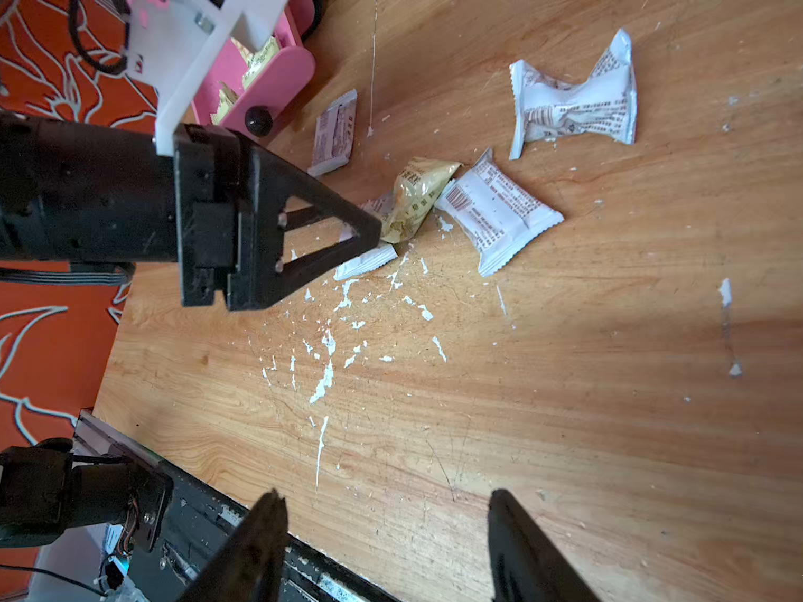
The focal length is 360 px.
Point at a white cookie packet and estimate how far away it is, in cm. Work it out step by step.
Location: (495, 209)
Endpoints: (466, 173), (522, 246)
Size in pixels = sqrt((522 - 466)^2 + (246 - 173)^2) = 92 px
Actual size ≈ 6.2 cm
Distance = focal length * actual size / size in pixels = 360 * 6.2 / 92 = 24.3 cm
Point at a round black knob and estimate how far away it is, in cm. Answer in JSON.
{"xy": [259, 117], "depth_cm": 40.8}
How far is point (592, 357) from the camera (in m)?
0.190
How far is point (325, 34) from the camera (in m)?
0.441
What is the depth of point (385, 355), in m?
0.270
